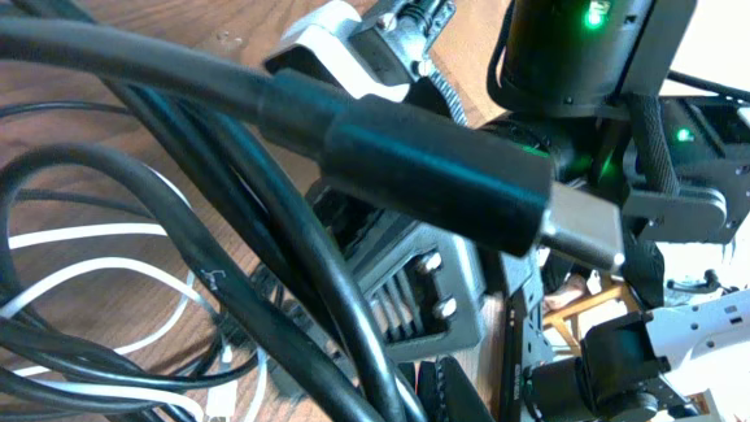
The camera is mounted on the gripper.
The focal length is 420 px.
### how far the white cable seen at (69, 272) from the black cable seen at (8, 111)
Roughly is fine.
About 94 mm.

